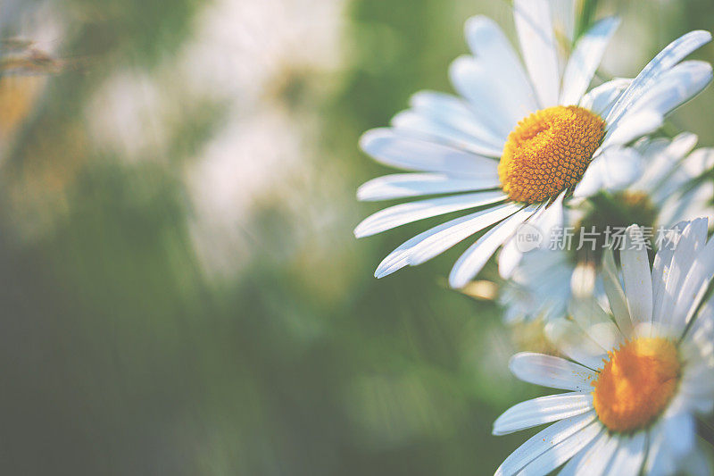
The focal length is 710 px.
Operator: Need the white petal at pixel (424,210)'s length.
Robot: 0.019 m
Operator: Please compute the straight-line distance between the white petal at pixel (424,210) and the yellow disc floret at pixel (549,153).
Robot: 0.017 m
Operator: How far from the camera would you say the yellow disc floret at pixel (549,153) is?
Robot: 0.083 m
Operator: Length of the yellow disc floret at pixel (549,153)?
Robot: 0.014 m
